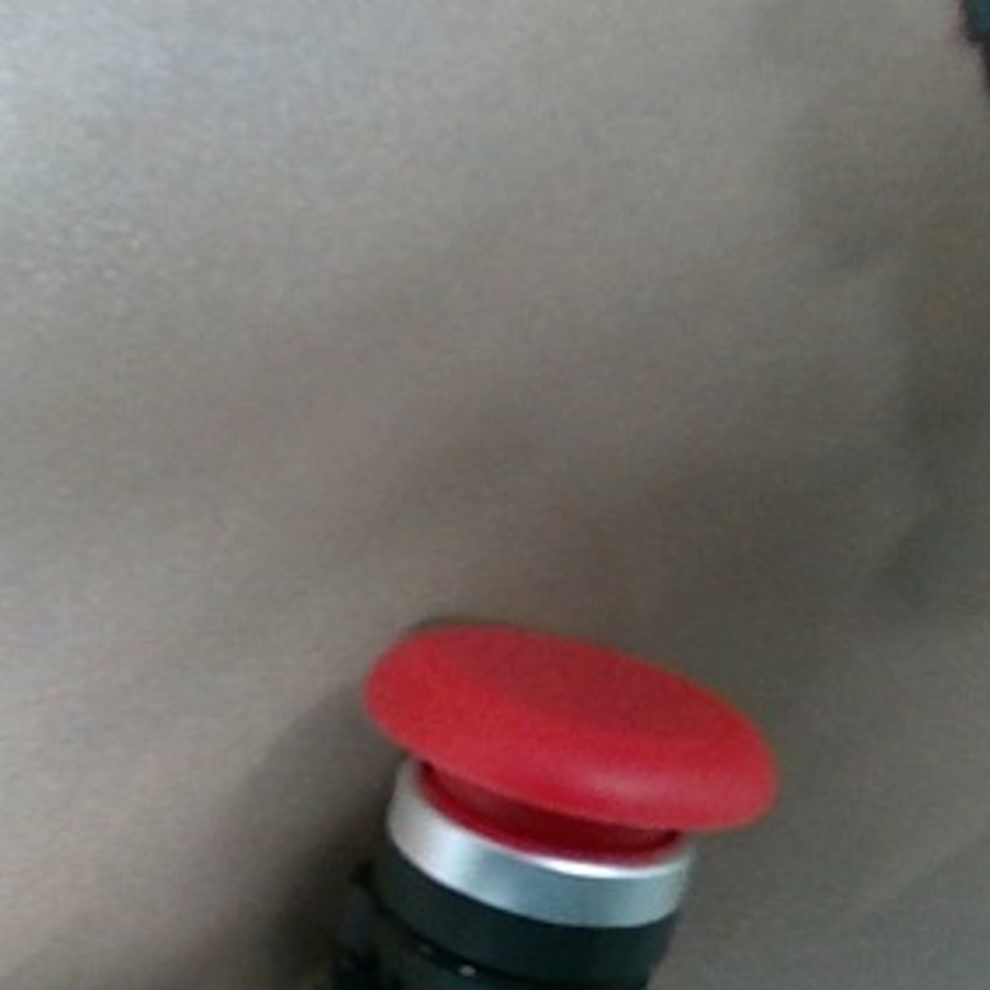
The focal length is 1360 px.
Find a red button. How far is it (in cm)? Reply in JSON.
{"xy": [561, 725], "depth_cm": 12.0}
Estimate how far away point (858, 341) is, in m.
0.142
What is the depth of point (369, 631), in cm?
14.4
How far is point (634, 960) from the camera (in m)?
0.122
